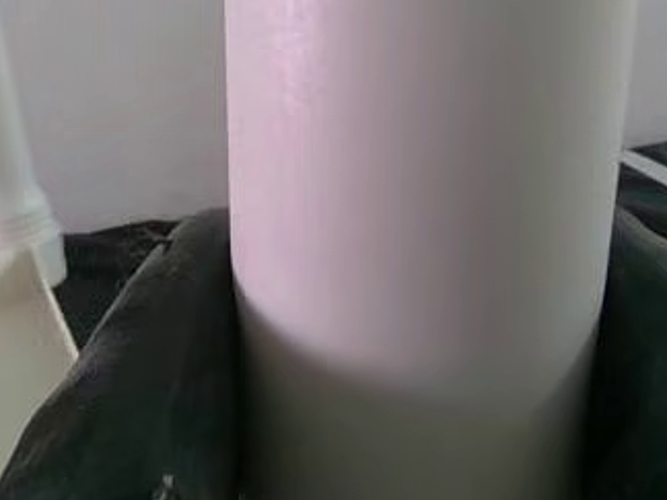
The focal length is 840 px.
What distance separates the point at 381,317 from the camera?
0.065 meters

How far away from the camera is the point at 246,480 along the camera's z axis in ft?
0.257

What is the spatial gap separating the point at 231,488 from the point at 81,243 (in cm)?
44.5

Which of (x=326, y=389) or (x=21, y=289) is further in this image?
(x=21, y=289)

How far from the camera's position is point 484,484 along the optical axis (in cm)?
7.1

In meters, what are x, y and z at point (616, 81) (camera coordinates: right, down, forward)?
(0.023, -0.014, 0.066)

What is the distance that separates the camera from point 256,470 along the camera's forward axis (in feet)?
0.252

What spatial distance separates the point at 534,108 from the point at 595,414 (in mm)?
29

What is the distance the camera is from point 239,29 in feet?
0.223

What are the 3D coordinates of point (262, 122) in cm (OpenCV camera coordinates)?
(-0.6, -1.0, 6.7)

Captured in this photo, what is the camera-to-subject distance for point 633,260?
0.074 m

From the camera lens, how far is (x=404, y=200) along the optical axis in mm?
62

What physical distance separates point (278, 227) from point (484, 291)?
17 mm

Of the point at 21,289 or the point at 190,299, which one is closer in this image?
the point at 190,299

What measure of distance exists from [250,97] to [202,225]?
0.69 inches

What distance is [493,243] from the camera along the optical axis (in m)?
0.063

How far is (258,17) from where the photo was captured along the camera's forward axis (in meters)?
0.065

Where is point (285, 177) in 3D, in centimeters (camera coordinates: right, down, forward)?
(-0.4, -0.6, 6.6)
